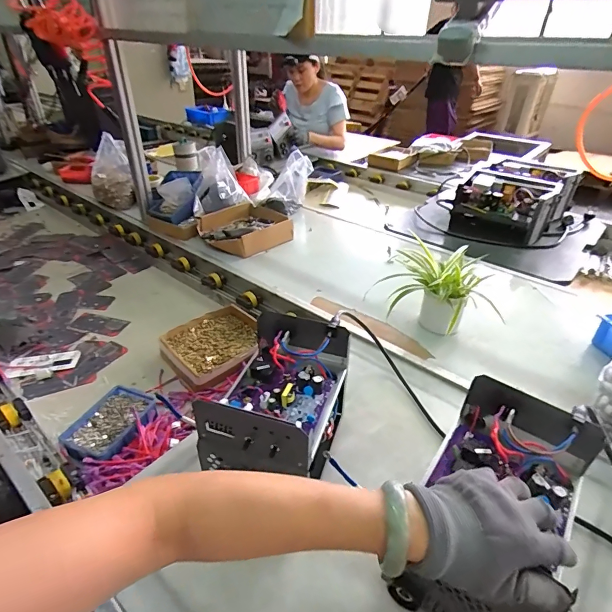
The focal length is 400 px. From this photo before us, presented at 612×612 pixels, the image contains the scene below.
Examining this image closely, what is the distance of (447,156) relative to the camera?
6.898 ft

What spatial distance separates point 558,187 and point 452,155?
97.1cm

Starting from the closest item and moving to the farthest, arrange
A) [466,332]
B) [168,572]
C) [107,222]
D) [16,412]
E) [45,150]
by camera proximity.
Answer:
[168,572] < [16,412] < [466,332] < [107,222] < [45,150]

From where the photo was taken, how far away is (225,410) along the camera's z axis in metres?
0.49

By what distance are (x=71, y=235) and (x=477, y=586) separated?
170.2 cm

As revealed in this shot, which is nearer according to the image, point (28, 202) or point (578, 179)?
point (578, 179)

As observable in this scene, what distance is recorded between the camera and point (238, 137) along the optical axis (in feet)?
5.47

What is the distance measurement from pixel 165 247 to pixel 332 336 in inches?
36.11

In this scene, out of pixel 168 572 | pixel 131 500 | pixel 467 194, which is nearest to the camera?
pixel 131 500

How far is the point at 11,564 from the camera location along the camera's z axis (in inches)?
9.41

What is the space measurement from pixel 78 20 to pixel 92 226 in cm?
69.9

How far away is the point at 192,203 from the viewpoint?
1.34 m

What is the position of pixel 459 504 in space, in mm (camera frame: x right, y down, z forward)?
(131, 169, 342)

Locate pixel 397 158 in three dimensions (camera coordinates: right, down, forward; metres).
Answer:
(0.475, -0.766, 2.088)

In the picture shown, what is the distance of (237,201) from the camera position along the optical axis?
55.83 inches

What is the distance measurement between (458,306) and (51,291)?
1.16 metres

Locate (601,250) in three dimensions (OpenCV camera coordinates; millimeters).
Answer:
(1056, -198, 1430)

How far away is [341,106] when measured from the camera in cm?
217.7

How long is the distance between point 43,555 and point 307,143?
7.321ft

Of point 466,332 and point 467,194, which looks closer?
point 466,332

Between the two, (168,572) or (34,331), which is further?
(34,331)

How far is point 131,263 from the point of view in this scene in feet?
4.42

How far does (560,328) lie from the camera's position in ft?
3.11
